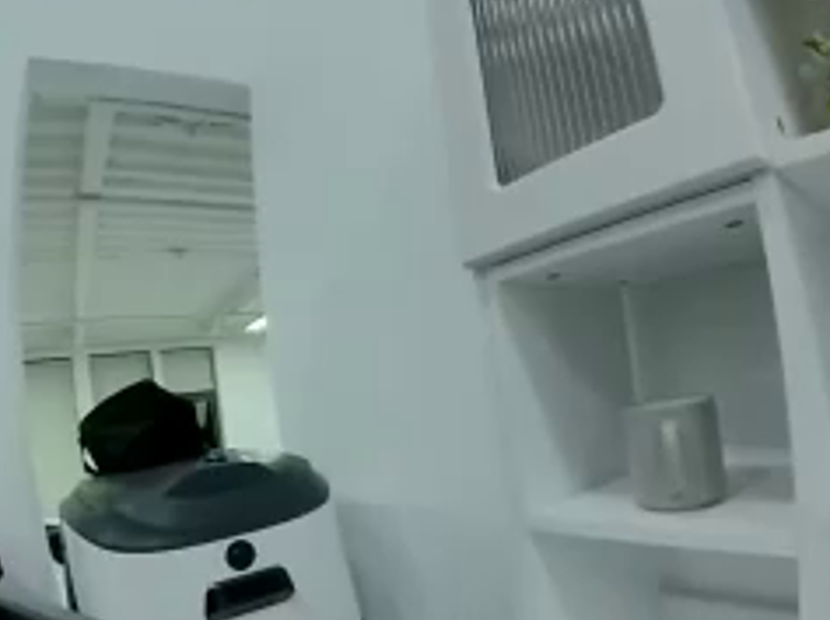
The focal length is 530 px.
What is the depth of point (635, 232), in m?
0.393
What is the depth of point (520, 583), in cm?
52.6
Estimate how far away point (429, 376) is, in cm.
100.1
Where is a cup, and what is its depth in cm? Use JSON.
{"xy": [677, 453], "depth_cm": 41.9}
